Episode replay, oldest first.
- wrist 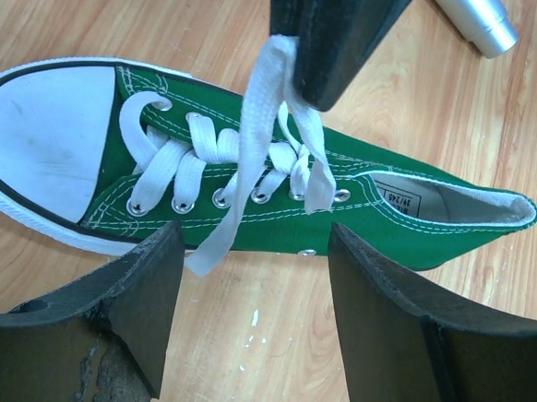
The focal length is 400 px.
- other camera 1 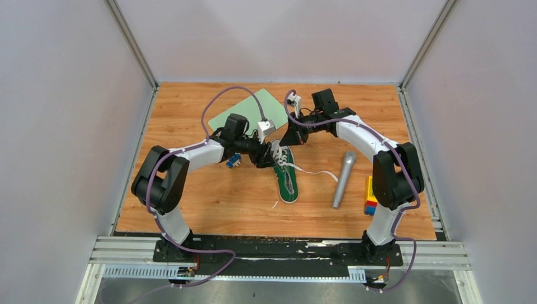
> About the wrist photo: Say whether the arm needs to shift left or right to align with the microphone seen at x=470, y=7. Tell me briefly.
Right, no doubt.
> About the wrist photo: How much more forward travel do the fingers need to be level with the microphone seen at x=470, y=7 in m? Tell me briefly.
0.197 m more.
